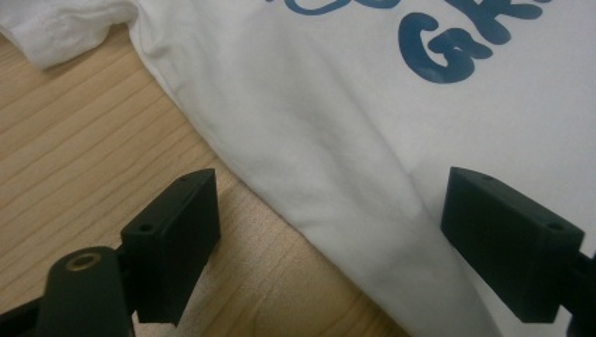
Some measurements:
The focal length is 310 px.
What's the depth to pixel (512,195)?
The z-distance from the camera to pixel (512,195) is 7.3cm.
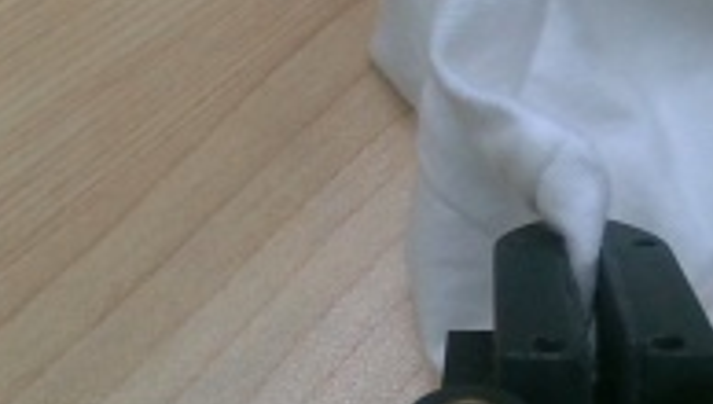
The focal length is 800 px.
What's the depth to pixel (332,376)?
The z-distance from the camera to pixel (332,376) is 13.1cm.
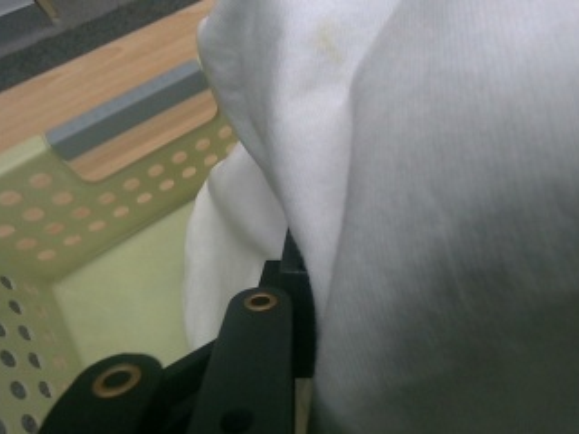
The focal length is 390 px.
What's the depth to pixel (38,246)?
The z-distance from the camera to pixel (38,246) is 22.0cm.
